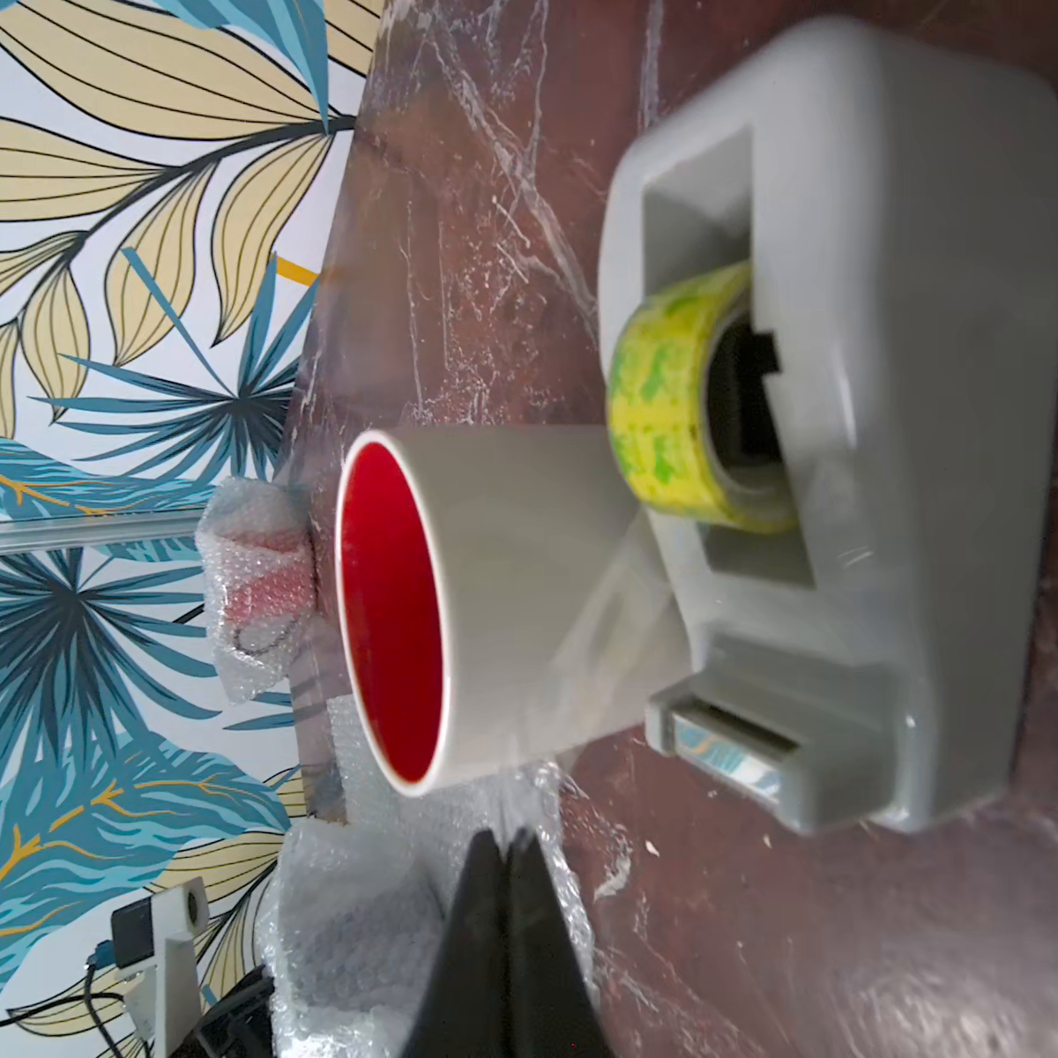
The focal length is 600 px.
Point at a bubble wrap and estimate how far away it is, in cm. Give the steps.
Position in the image: (253, 526)
Opposite edges: (245, 479), (271, 686)
Apparent size = √((271 - 245)² + (686 - 479)²) = 209 px
Actual size ≈ 20.6 cm
Depth = focal length × actual size / apparent size = 600 × 20.6 / 209 = 59.1 cm
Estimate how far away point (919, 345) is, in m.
0.079
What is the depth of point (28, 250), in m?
0.447
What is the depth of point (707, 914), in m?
0.171
